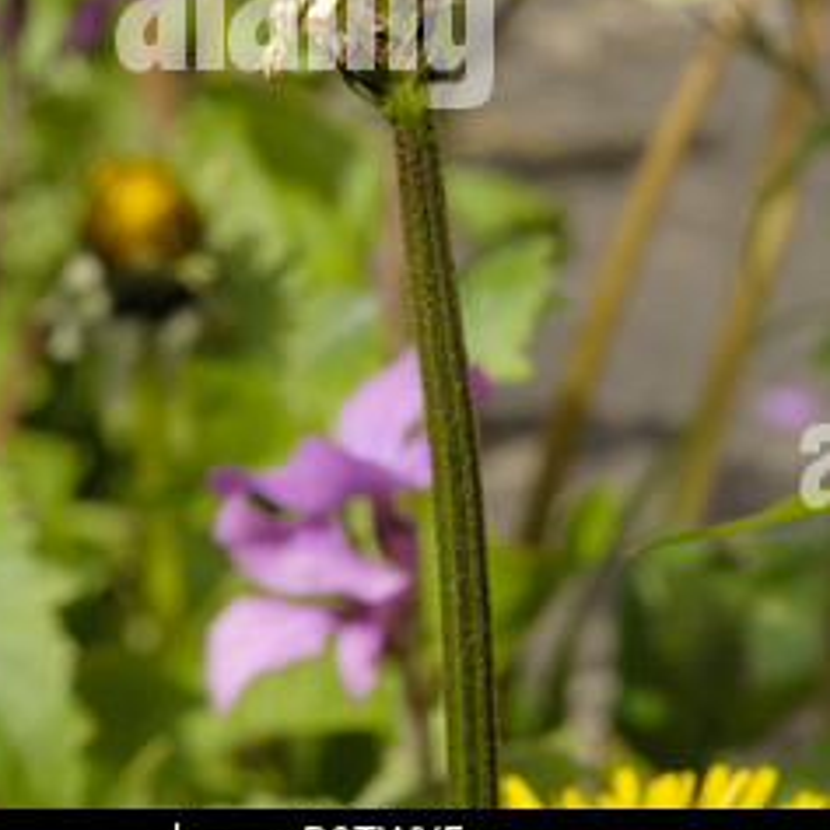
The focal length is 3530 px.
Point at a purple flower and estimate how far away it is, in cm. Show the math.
Location: (323, 548)
Opposite edges: (225, 709), (415, 355)
Span in the image = √((415 - 225)² + (709 - 355)²) = 402 px
Real span ≈ 3.0 cm
Distance from the camera = focal length × real span / span in the image = 3530 × 3.0 / 402 = 26.3 cm
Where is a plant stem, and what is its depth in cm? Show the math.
Location: (450, 457)
Opposite edges: (415, 85), (485, 807)
Span in the image = √((485 - 415)² + (807 - 85)²) = 725 px
Real span ≈ 3.7 cm
Distance from the camera = focal length × real span / span in the image = 3530 × 3.7 / 725 = 18.0 cm
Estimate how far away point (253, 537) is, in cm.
26.2
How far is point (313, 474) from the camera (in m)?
0.252
